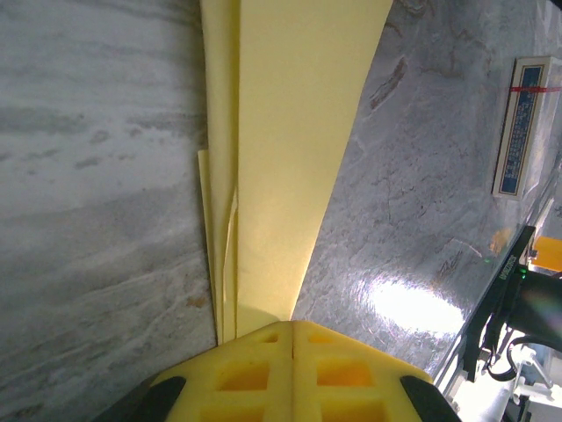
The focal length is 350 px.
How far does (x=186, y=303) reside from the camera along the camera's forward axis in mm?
69

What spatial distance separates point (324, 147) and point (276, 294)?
1.52 inches

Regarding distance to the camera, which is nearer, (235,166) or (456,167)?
(235,166)

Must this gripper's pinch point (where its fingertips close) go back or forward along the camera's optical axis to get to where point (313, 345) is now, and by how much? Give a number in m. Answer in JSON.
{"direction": "back", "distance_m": 0.018}

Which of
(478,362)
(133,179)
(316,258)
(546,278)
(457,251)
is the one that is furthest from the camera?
(546,278)

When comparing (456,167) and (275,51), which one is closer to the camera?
(275,51)

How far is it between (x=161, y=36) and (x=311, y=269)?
0.223ft

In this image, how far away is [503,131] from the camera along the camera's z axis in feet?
0.731

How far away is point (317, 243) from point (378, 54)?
57 mm

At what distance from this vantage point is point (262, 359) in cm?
7.0

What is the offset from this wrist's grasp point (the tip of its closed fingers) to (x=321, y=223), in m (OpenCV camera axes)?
(0.009, -0.032, 0.004)

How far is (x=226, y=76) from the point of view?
0.062m

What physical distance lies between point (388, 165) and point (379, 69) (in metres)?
0.032

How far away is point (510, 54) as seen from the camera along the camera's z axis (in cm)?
20.1

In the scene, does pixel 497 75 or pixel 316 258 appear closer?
pixel 316 258

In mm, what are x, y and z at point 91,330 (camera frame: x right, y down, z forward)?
(-32, 19, 56)

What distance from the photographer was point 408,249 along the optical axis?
14.9 cm

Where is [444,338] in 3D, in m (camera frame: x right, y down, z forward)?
(0.108, 0.086, 0.232)

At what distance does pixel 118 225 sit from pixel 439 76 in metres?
0.129

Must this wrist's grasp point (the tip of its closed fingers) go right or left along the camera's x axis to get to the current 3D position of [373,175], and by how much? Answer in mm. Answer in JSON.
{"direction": "right", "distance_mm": 27}

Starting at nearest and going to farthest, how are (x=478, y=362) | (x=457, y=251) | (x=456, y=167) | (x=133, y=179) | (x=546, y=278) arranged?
(x=133, y=179), (x=456, y=167), (x=457, y=251), (x=478, y=362), (x=546, y=278)

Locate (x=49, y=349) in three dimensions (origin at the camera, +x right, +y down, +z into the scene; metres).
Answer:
(-0.036, 0.021, 0.052)

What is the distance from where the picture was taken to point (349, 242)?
110mm

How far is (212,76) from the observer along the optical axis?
6.0cm

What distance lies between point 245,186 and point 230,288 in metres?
0.023

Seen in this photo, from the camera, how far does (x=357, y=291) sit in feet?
0.401

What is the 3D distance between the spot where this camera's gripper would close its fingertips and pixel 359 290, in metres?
0.040
